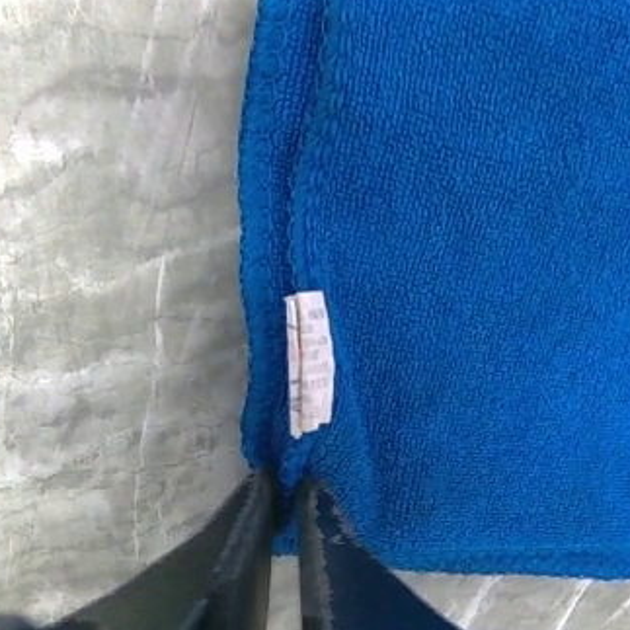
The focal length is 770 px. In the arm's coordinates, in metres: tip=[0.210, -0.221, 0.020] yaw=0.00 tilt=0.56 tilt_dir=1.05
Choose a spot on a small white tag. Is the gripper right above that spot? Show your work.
Small white tag: pixel (311, 357)
Going straight down, the gripper lands at: (277, 477)
Offset right in the image ≈ 0.006 m
Offset up in the image ≈ 0.027 m
Image right, in the arm's axes = (cos(yaw), sin(yaw)) = (cos(0.00), sin(0.00)) = (1.000, 0.000)
Image up, in the arm's axes = (-sin(yaw), cos(yaw)) = (0.000, 1.000)
Move = offset right · image right + offset up · image up = 0.006 · (1.000, 0.000) + 0.027 · (0.000, 1.000) = (0.006, 0.027) m
Target = tip + move = (0.210, -0.221) + (0.006, 0.027) = (0.216, -0.194) m
Distance to move = √(0.006² + 0.027²) = 0.028 m
Lined up (within 0.02 m)? 0.028 ≥ 0.02, so no
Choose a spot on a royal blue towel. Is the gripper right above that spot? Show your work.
Royal blue towel: pixel (601, 186)
Going straight down, the gripper lands at: (277, 477)
Offset right in the image ≈ 0.064 m
Offset up in the image ≈ 0.056 m
Image right, in the arm's axes = (cos(yaw), sin(yaw)) = (cos(0.00), sin(0.00)) = (1.000, 0.000)
Image up, in the arm's axes = (-sin(yaw), cos(yaw)) = (0.000, 1.000)
Move = offset right · image right + offset up · image up = 0.064 · (1.000, 0.000) + 0.056 · (0.000, 1.000) = (0.064, 0.056) m
Target = tip + move = (0.210, -0.221) + (0.064, 0.056) = (0.274, -0.165) m
Distance to move = √(0.064² + 0.056²) = 0.085 m
Lined up (within 0.02 m)? 0.085 ≥ 0.02, so no
